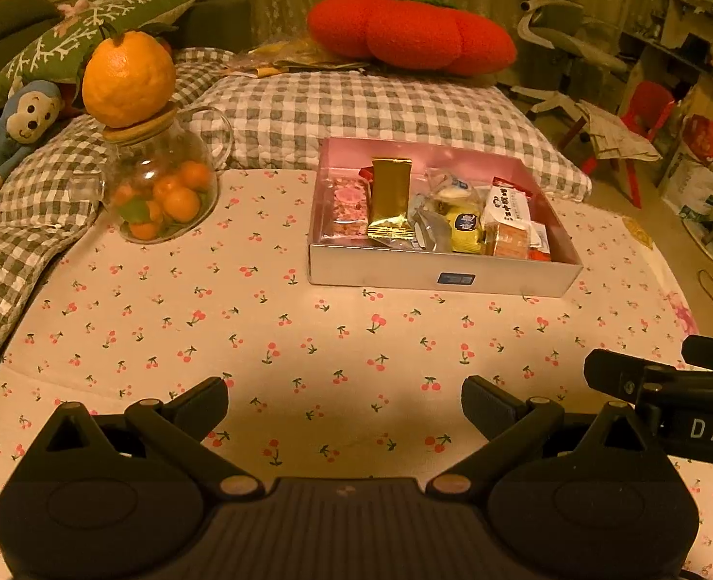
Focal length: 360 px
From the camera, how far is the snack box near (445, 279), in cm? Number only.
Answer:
30
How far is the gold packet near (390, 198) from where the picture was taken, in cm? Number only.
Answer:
33
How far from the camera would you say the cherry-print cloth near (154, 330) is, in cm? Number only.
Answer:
27
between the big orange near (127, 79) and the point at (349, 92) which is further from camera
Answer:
point at (349, 92)
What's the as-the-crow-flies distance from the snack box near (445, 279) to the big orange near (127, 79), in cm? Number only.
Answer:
33
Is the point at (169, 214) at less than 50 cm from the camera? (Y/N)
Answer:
Y
